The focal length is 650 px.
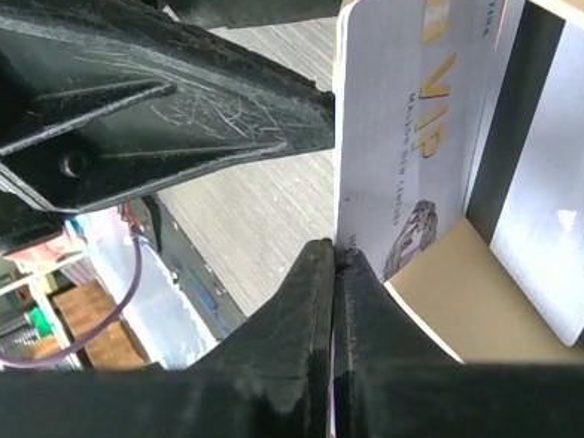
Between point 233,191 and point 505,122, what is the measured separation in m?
0.261

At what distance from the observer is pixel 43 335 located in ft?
14.159

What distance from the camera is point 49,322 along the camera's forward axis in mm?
4361

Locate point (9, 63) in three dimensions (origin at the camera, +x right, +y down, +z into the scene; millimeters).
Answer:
(-62, -34, 145)

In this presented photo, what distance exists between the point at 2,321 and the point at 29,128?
15.355 ft

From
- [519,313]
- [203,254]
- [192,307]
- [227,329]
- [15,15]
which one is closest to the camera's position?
[15,15]

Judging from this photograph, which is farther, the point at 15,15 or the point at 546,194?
the point at 546,194

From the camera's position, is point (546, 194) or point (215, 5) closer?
point (546, 194)

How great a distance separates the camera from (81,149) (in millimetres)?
160

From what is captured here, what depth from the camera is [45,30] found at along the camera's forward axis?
120 millimetres

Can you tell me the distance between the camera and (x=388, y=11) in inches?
4.44

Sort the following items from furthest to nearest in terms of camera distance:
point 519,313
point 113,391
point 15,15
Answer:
point 519,313 → point 15,15 → point 113,391

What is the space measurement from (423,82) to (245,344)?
7.0 centimetres

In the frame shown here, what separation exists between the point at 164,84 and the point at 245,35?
0.538ft

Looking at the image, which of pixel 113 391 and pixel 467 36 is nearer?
pixel 113 391

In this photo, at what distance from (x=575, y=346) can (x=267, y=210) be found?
0.223 m

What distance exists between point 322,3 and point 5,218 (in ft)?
1.586

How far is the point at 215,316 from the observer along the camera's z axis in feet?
1.880

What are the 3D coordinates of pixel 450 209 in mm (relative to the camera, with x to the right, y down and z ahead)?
(44, -3, 175)

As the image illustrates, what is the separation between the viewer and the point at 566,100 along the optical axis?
0.427ft

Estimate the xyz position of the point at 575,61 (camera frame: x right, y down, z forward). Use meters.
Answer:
(0.057, -0.032, 0.124)

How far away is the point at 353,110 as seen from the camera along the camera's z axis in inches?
4.81

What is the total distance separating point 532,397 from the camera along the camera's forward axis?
33 mm
